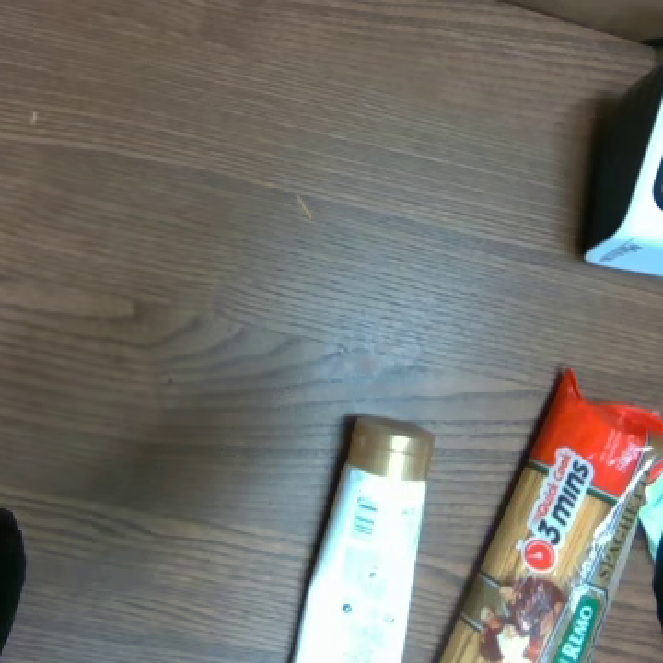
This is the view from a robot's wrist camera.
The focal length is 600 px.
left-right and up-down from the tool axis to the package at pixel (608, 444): right 16.9 cm, then down 14.8 cm
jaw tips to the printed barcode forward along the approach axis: 19.2 cm
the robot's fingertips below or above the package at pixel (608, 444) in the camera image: below
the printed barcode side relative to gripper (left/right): right
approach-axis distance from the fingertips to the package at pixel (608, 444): 22.5 cm
